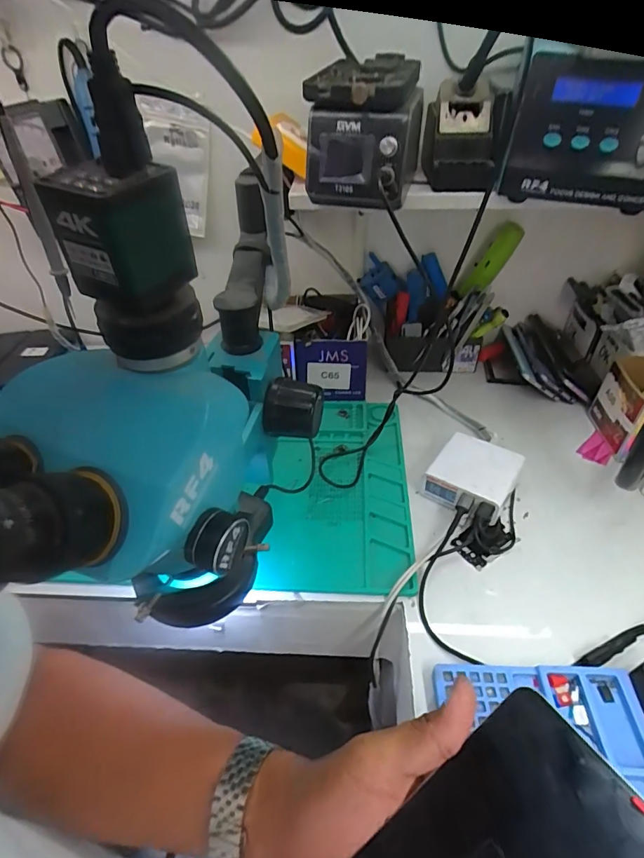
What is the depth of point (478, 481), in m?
0.490
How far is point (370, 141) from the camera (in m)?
0.395
